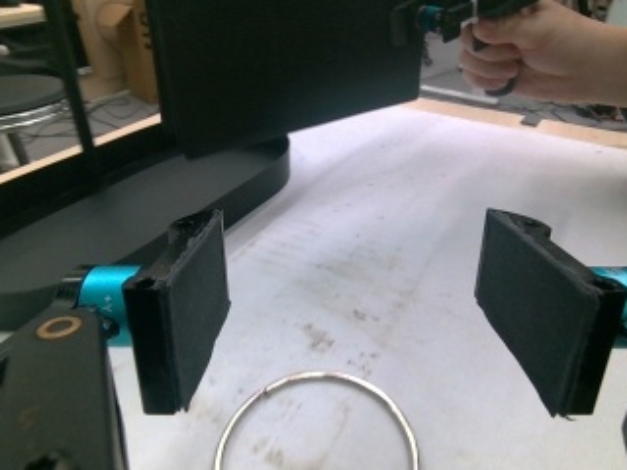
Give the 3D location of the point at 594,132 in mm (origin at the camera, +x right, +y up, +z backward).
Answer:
(337, 123, -504)

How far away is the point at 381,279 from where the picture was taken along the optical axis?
0.283m

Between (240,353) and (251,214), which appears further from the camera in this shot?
(251,214)

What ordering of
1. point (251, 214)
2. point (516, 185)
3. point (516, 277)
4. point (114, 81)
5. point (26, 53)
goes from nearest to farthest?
point (516, 277) → point (251, 214) → point (516, 185) → point (26, 53) → point (114, 81)

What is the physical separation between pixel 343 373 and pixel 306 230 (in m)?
0.134

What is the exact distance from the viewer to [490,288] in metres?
0.109

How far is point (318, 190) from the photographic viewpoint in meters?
0.382

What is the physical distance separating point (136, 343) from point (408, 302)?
0.692 ft

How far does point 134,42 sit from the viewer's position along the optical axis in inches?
92.60

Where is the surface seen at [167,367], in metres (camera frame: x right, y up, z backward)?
(-0.026, -0.024, -0.076)

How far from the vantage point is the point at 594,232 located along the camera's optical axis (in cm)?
32.9

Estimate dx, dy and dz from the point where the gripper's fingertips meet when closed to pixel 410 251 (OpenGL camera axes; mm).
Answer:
(60, -5, -194)

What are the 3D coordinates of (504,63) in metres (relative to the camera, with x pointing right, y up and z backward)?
(0.153, 0.137, -0.338)

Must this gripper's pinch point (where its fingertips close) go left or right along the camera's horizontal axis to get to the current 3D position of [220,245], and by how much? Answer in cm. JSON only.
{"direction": "left", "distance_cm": 3.4}

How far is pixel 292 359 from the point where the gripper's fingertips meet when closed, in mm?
131

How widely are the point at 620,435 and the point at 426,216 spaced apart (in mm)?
194

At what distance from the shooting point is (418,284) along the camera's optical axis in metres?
0.278

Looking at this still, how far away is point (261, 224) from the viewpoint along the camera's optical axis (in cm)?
33.7

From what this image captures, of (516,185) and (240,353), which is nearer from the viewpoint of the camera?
(240,353)

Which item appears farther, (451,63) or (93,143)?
(451,63)

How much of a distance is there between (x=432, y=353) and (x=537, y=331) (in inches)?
6.09

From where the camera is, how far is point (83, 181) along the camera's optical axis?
377mm

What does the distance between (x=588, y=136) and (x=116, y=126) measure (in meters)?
2.255

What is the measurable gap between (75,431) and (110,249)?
0.286 metres

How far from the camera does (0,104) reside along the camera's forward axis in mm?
947

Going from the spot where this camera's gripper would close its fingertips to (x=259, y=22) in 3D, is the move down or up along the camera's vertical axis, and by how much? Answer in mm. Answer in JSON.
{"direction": "up", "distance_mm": 126}

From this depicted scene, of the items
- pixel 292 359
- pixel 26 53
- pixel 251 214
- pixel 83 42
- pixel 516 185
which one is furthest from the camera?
pixel 83 42
